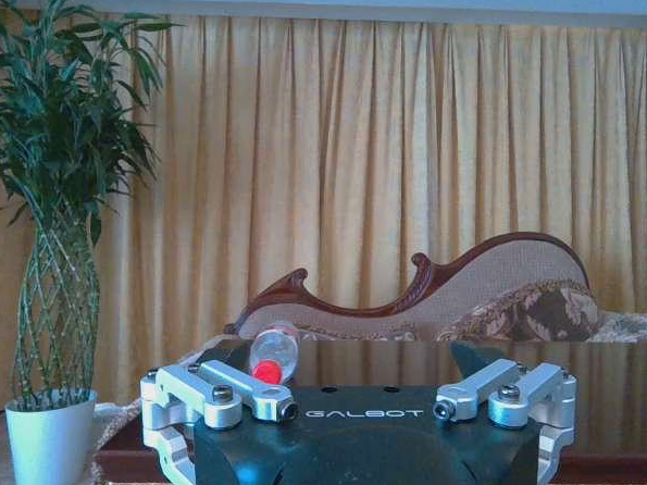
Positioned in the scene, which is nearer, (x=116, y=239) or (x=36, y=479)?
(x=36, y=479)

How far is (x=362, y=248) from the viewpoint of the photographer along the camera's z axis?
2.53m

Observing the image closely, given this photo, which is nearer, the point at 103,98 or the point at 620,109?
the point at 103,98

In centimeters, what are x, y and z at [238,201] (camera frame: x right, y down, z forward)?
(-49.4, -23.7, 251.4)

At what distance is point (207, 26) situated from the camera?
2.53 m

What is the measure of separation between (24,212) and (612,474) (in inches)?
112.99

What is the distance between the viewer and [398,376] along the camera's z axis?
577 mm

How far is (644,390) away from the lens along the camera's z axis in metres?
0.53

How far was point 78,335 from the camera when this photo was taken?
6.071ft

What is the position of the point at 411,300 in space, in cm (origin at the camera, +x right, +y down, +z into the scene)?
(41.0, 27.1, 198.6)

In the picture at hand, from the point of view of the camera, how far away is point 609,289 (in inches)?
100.95

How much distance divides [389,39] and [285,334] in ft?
7.99

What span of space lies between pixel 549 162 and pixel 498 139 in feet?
1.12

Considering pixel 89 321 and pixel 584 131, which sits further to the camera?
pixel 584 131

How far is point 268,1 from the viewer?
2.28 metres

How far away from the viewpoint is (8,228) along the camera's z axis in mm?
2446

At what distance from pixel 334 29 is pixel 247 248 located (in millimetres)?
1393

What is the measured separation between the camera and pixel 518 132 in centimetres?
258.7

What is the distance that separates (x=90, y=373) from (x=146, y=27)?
158.7 cm

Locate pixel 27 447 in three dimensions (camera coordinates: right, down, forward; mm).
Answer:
(-1170, 812, 1683)

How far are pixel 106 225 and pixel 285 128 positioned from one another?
3.861 ft
